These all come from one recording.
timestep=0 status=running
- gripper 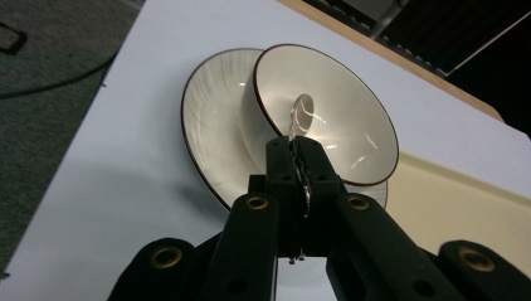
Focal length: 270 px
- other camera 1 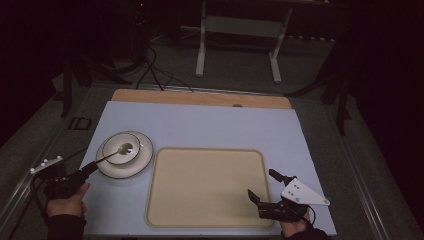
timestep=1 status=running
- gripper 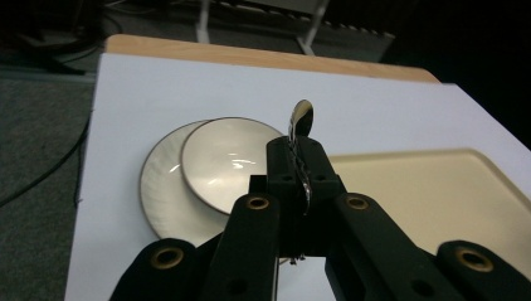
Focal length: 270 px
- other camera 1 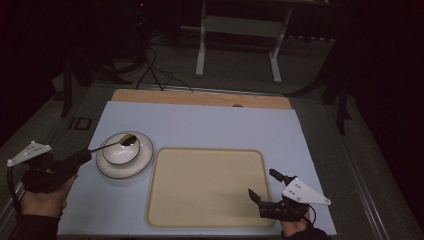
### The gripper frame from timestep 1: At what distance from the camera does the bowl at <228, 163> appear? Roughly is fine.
288 mm.

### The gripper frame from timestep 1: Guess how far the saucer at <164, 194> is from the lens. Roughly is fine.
269 mm.

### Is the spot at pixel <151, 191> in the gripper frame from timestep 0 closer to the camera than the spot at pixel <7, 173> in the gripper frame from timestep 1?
Yes.

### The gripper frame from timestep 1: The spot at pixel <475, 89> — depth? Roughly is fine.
1074 mm.

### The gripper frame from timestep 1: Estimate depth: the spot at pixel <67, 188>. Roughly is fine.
860 mm.

